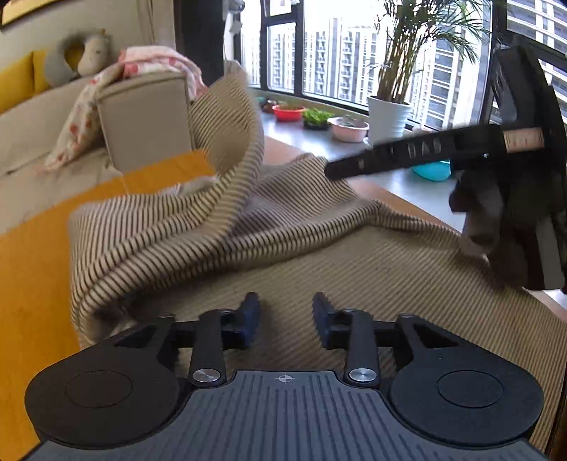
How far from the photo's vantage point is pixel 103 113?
18.20 inches

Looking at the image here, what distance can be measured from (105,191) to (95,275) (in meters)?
0.280

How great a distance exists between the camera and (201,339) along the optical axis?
76 mm

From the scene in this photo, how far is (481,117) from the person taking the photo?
4.351 feet

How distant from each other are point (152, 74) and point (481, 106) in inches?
75.77

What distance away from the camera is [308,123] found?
2288 mm

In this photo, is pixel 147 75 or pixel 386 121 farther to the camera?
pixel 386 121

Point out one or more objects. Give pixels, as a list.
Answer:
- orange wooden table [32,255]
- black-and-white striped garment [319,255]

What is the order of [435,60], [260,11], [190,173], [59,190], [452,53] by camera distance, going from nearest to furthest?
[190,173] < [59,190] < [452,53] < [435,60] < [260,11]

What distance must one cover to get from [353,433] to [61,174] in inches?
32.95

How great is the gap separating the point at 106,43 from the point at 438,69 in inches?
80.61

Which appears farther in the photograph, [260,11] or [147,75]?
[260,11]

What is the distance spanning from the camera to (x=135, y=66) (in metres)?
0.529

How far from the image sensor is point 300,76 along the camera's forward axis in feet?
8.466

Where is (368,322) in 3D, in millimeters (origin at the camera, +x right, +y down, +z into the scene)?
(30, 32, 88)

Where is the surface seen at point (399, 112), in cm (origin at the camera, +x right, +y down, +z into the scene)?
(75.2, -78.7, 147.0)

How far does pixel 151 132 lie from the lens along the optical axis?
0.564 m

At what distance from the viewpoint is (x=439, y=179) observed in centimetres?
143.8
